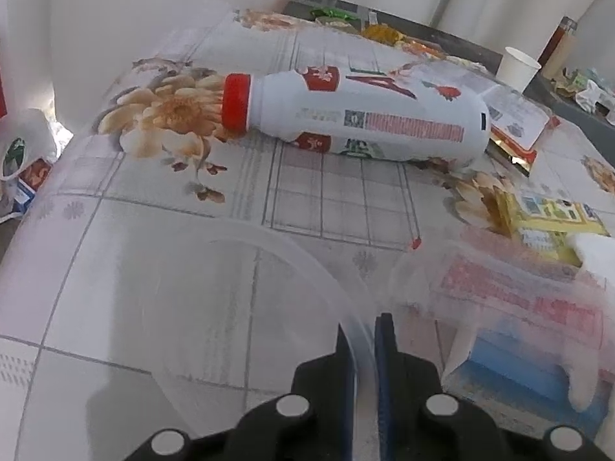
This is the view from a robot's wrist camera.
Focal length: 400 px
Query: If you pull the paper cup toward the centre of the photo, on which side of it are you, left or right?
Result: left
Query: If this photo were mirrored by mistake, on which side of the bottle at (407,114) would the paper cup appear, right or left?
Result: left
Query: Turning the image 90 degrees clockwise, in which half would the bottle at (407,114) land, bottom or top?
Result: bottom
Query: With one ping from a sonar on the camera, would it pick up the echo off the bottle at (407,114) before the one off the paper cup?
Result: yes
